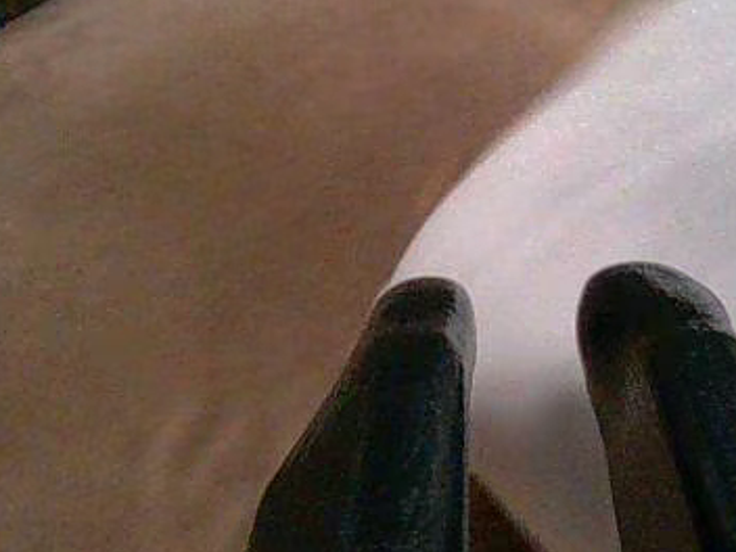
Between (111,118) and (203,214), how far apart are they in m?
0.08

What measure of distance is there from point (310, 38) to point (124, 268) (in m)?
0.16

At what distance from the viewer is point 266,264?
15.12 inches

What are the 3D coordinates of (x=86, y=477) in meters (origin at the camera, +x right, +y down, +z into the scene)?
(-0.109, 0.078, 0.349)

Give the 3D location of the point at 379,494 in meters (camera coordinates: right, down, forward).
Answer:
(0.001, 0.016, 0.064)

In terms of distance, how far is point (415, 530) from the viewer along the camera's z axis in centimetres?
6.1

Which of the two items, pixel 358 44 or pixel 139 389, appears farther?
pixel 358 44

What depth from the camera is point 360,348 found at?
0.10m

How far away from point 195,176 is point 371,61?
0.11m

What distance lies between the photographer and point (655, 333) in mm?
77

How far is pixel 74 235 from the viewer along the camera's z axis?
40.3 cm

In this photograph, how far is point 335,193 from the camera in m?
0.40

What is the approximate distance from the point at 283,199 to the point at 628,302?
0.33 meters

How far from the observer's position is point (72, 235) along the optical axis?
1.323 feet

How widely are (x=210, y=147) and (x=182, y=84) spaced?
0.157 ft

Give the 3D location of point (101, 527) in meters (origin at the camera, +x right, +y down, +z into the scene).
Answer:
(-0.101, 0.096, 0.341)

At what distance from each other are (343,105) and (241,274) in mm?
108

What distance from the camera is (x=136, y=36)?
0.47m

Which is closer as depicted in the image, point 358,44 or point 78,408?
point 78,408

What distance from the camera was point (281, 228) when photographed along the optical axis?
39.3 centimetres

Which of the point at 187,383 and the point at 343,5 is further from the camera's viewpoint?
the point at 343,5
